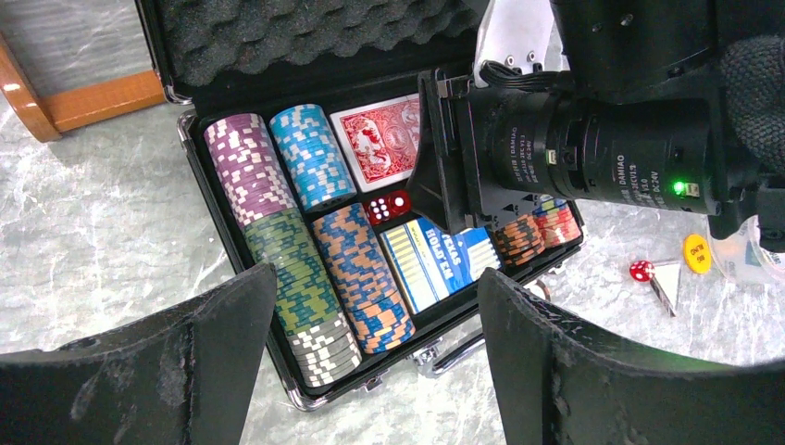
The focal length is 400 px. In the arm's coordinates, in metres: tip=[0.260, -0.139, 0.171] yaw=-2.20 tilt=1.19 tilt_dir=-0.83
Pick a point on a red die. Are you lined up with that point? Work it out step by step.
Red die: pixel (641, 269)
Where the gripper would land, going straight down: (304, 294)
Error right in the picture ≈ 0.370 m
Error up in the picture ≈ 0.043 m
Picture right, in the arm's axes = (cos(yaw), sin(yaw)) = (cos(-2.20), sin(-2.20)) = (-0.589, -0.808)
Picture up, in the arm's axes = (-sin(yaw), cos(yaw)) = (0.808, -0.589)
Move = error right * picture right + error up * picture up = 0.370 * (-0.589, -0.808) + 0.043 * (0.808, -0.589) = (-0.183, -0.324) m
Goal = tip + move = (0.260, -0.139) + (-0.183, -0.324) = (0.077, -0.463) m
Distance to move = sqrt((-0.183)^2 + (-0.324)^2) = 0.372 m
Lined up (within 0.02 m)? 0.372 >= 0.02, so no
